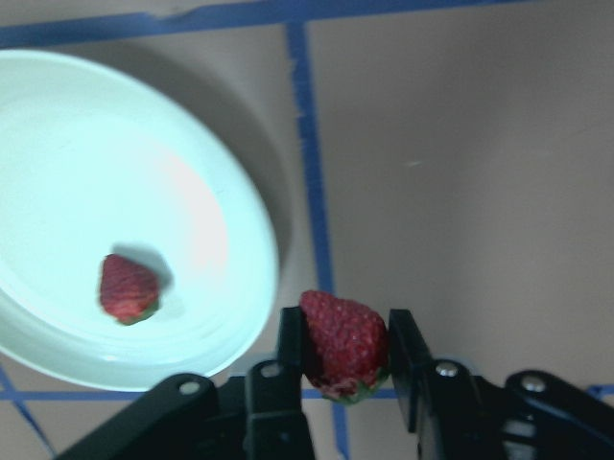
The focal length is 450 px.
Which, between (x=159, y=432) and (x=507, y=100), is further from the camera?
(x=507, y=100)

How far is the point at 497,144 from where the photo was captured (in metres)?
0.211

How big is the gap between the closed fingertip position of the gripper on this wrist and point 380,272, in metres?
0.096

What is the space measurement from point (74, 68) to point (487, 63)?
0.177 metres

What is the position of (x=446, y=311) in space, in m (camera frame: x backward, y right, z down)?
(-0.262, 0.077, 0.049)

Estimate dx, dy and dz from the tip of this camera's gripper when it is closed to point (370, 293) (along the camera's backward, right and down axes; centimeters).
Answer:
(-10.0, 2.1, -0.1)

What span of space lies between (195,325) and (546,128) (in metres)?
0.214

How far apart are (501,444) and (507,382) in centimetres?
3.0

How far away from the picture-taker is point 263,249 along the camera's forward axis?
22.7 cm

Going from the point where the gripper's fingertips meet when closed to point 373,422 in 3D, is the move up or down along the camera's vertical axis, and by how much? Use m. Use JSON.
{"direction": "down", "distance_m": 0.098}

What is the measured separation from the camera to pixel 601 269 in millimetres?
242

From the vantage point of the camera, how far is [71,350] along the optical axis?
0.909 ft

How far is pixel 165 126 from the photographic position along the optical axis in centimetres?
20.2

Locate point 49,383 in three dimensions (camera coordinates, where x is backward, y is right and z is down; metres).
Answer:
(-0.316, -0.188, 0.110)

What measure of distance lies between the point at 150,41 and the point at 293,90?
0.217 ft

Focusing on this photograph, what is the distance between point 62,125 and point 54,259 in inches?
3.25

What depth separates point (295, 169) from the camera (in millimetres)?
223

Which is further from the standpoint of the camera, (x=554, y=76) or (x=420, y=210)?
(x=420, y=210)

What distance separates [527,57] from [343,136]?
0.281 ft

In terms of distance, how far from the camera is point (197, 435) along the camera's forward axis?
0.329 ft

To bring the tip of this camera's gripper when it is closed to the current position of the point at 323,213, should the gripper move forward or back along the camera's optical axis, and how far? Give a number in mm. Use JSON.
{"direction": "forward", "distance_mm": 76}

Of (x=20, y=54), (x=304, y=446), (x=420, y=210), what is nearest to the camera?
(x=304, y=446)

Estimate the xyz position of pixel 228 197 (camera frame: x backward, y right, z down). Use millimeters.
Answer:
(-219, -42, -15)

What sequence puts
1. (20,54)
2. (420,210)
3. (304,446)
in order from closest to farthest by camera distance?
(304,446), (20,54), (420,210)

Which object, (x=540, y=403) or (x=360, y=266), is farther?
(x=360, y=266)

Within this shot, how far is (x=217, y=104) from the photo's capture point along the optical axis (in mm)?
210

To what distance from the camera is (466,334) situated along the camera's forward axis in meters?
0.270
